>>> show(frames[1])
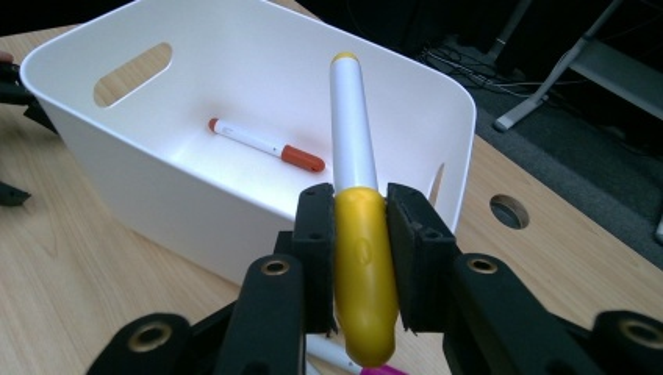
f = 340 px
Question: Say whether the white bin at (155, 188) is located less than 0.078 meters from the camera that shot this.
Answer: No

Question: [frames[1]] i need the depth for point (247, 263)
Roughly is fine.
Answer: Approximately 0.22 meters

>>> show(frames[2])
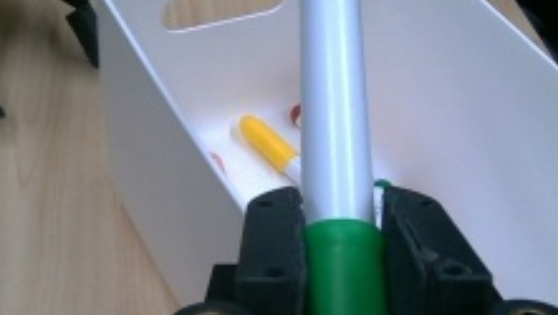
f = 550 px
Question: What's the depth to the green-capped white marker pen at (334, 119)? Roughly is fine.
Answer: Approximately 0.13 meters

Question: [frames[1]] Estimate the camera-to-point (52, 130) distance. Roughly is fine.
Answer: Approximately 0.33 meters

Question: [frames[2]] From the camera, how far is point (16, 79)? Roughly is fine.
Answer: Approximately 0.38 meters

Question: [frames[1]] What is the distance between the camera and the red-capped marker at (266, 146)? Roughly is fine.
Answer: Approximately 0.36 meters

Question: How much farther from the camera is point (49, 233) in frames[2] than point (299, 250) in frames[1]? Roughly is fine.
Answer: 0.24 meters

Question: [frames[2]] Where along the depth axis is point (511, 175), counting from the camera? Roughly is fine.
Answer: Approximately 0.30 meters

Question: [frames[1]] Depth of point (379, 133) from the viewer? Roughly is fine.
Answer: Approximately 0.33 meters

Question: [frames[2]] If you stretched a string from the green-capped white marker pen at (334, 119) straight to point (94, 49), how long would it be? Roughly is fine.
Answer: Approximately 0.30 meters

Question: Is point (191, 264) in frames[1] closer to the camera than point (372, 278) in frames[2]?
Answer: No

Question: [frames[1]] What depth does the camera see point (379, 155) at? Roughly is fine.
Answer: Approximately 0.35 meters

